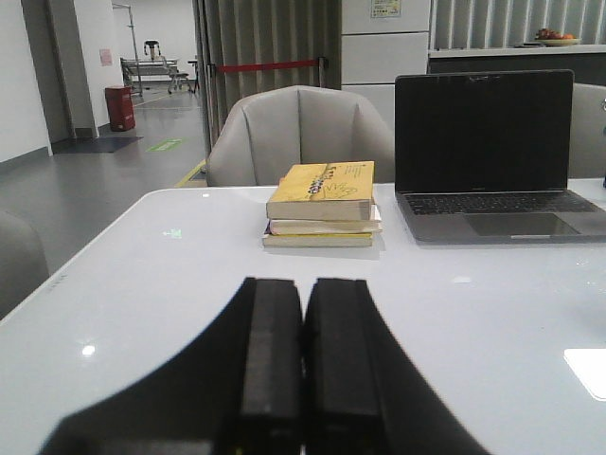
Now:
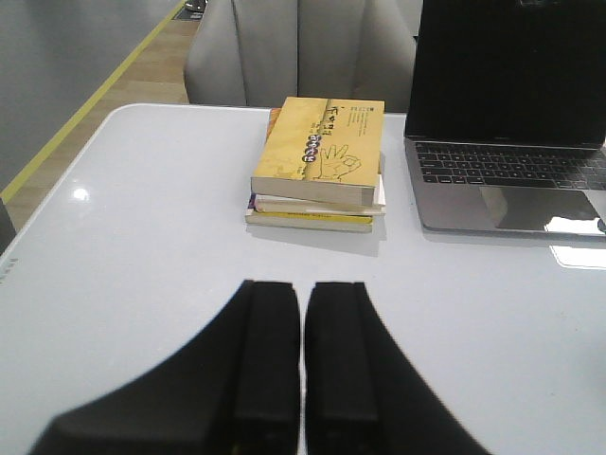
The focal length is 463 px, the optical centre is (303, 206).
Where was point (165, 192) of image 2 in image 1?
[192, 234]
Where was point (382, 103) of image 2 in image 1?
[372, 162]
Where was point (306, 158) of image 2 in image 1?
[311, 191]
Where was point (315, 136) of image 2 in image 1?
[318, 181]
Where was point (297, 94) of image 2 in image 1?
hidden
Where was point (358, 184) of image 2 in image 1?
[356, 199]
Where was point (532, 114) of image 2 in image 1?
[499, 165]
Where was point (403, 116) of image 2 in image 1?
[392, 184]
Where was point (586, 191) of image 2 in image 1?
[556, 213]
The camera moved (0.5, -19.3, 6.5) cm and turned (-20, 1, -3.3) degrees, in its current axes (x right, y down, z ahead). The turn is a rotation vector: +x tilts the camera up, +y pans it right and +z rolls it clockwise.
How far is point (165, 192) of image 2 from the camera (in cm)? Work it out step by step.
Same point in image 1: (192, 234)
Lens distortion: small
Without the rotation = (192, 234) rotated by (20, -1, 3.3) degrees = (182, 61)
Disparity in y = 61 - 192 = -131 px
Pixels from centre = 61 - 206 = -145 px
Depth = (focal length * move down - pixels from centre * move ahead) / disparity = (463 * (-19.3) - (-145) * 6.5) / (-131) = (-8935.9 - (-942.5)) / (-131) = -7993.4 / (-131) = 61.0 cm
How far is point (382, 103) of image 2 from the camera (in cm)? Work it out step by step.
Same point in image 1: (372, 162)
Lens distortion: small
Without the rotation = (372, 162) rotated by (20, -1, 3.3) degrees = (378, -9)
Disparity in y = -9 - 103 = -112 px
Pixels from centre = -9 - 206 = -215 px
Depth = (focal length * move down - pixels from centre * move ahead) / disparity = (463 * (-19.3) - (-215) * 6.5) / (-112) = (-8935.9 - (-1397.5)) / (-112) = -7538.4 / (-112) = 67.3 cm
